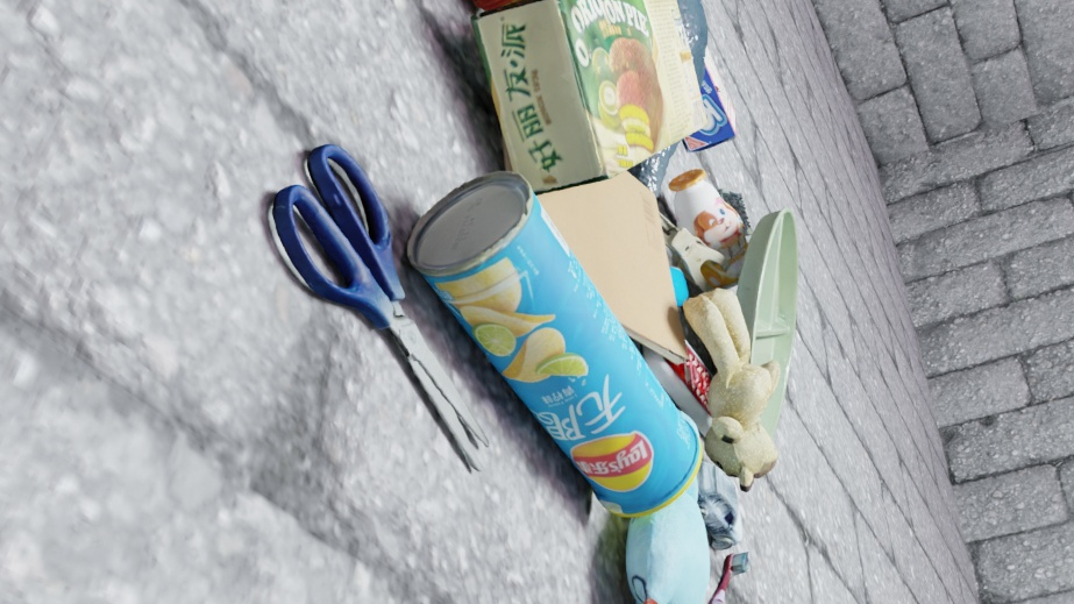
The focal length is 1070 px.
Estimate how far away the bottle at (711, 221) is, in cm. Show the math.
Opposite edges: (690, 169), (731, 285)
Physical size across the view: about 11.2 cm
Size in pixels = sqrt((731 - 690)^2 + (285 - 169)^2) = 123 px
Depth = focal length * physical size / size in pixels = 1070 * 11.2 / 123 = 97.4 cm
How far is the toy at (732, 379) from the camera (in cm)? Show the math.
Opposite edges: (716, 288), (747, 490)
Physical size across the view: about 15.6 cm
Size in pixels = sqrt((747 - 716)^2 + (490 - 288)^2) = 204 px
Depth = focal length * physical size / size in pixels = 1070 * 15.6 / 204 = 81.8 cm
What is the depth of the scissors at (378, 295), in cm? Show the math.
Opposite edges: (312, 148), (473, 470)
Physical size across the view: about 16.6 cm
Size in pixels = sqrt((473 - 312)^2 + (470 - 148)^2) = 360 px
Depth = focal length * physical size / size in pixels = 1070 * 16.6 / 360 = 49.3 cm
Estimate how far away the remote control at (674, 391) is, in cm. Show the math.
Opposite edges: (644, 348), (708, 429)
Physical size across the view: about 8.2 cm
Size in pixels = sqrt((708 - 644)^2 + (429 - 348)^2) = 103 px
Depth = focal length * physical size / size in pixels = 1070 * 8.2 / 103 = 85.2 cm
